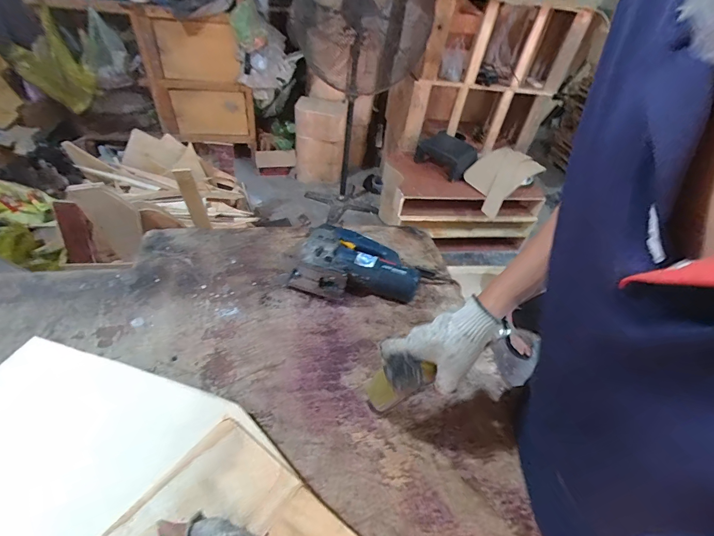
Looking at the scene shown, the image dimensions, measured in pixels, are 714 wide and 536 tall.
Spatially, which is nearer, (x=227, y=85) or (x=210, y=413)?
(x=210, y=413)

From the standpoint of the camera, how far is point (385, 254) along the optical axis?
0.719 meters

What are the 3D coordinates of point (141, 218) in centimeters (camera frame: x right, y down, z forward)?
(-78.9, -18.1, 130.0)

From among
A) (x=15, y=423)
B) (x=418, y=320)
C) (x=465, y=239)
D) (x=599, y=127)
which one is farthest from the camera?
(x=465, y=239)

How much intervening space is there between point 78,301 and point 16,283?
116mm

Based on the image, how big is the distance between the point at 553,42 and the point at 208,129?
1899 millimetres

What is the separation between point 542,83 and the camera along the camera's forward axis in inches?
71.90

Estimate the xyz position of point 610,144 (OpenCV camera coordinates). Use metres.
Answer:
(0.165, -0.080, 0.231)

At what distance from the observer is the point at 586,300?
247 mm

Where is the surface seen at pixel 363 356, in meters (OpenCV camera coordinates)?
(0.010, 0.149, 0.600)

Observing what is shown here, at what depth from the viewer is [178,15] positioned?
1836 mm

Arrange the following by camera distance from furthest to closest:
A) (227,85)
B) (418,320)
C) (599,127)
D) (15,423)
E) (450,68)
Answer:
(227,85)
(450,68)
(418,320)
(15,423)
(599,127)

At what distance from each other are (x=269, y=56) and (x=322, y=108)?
14.17 inches

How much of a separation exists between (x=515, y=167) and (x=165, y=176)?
1624 millimetres

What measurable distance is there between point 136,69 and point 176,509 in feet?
6.911

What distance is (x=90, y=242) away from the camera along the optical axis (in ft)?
4.271

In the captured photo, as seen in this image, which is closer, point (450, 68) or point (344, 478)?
point (344, 478)

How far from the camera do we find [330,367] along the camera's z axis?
577mm

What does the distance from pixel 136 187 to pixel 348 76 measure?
1075mm

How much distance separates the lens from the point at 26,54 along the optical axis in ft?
5.560

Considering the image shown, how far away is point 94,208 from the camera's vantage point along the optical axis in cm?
120.7

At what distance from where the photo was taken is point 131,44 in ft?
6.365
